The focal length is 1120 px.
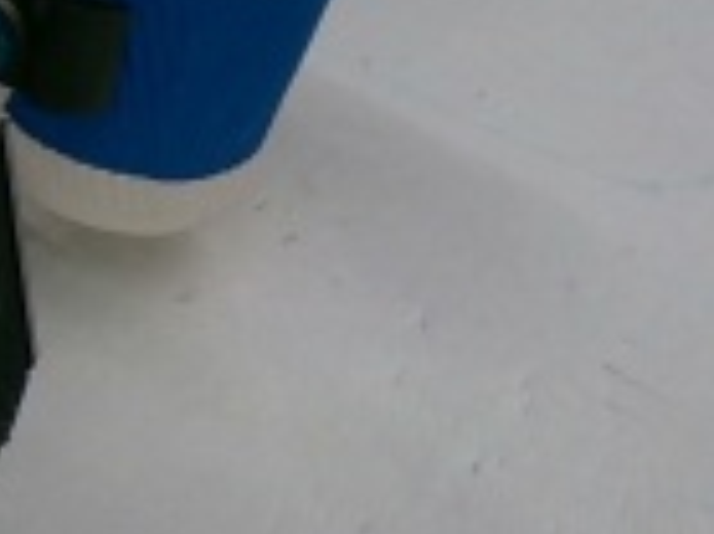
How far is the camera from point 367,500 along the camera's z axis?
8.73 inches

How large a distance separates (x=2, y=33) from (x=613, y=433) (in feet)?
0.480

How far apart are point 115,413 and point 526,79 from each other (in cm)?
17.2

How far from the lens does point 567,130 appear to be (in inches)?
12.68

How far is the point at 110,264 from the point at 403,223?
0.244 feet

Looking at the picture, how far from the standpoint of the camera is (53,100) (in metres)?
0.209

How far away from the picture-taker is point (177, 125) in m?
0.225

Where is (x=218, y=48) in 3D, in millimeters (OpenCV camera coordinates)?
(-27, -42, 215)

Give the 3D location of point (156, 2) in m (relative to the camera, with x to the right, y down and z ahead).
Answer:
(-0.037, -0.049, 0.205)

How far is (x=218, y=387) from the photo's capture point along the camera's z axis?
0.794ft

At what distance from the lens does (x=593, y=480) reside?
0.749 feet

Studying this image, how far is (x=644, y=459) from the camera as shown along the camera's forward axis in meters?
0.234

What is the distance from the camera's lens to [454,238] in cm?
28.3

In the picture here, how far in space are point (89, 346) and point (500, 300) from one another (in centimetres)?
9.6

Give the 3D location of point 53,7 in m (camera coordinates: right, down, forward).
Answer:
(-0.055, -0.047, 0.199)

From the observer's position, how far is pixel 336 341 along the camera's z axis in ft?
0.834

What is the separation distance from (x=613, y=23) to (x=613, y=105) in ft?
0.170

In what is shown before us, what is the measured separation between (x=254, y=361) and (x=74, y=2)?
8.9 centimetres
